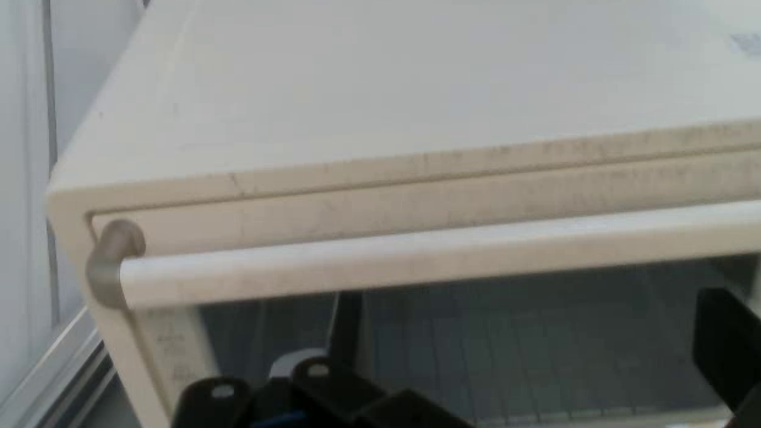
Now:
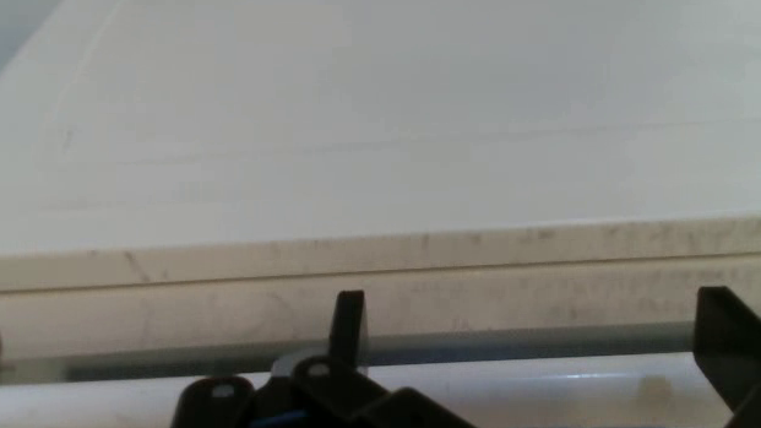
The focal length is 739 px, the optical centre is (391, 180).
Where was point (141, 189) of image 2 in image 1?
[231, 138]
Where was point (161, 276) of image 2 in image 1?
[251, 190]
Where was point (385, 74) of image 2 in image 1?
[394, 56]
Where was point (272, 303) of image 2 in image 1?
[325, 207]
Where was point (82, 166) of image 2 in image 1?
[188, 126]
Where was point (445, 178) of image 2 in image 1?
[438, 120]
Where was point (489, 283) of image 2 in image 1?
[471, 187]
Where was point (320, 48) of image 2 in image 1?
[345, 41]
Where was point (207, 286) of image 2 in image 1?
[282, 196]
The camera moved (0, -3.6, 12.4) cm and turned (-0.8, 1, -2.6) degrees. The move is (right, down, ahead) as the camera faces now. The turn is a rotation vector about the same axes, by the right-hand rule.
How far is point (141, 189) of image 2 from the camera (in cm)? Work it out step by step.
Match in image 1: (231, 138)
Lens distortion: small
Corrected for the turn = (231, 138) rotated by (0.8, -1, 2.6) degrees = (220, 120)
Shift in x = 220 - 141 = 79 px
Pixels from centre = 220 - 391 = -171 px
Depth = (focal length × move right - pixels from centre × move ahead) / shift = (739 × 0 - (-171) × 12.4) / 79 = (0 - (-2120.4)) / 79 = 2120.4 / 79 = 26.8 cm
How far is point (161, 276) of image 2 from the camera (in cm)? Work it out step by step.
Match in image 1: (251, 190)
Lens distortion: small
Corrected for the turn = (251, 190) rotated by (0.8, -1, 2.6) degrees = (238, 173)
Shift in y = 173 - 276 = -103 px
Pixels from centre = 173 - 180 = -7 px
Depth = (focal length × move down - pixels from centre × move ahead) / shift = (739 × (-3.6) - (-7) × 12.4) / (-103) = (-2660.4 - (-86.8)) / (-103) = -2573.6 / (-103) = 25.0 cm
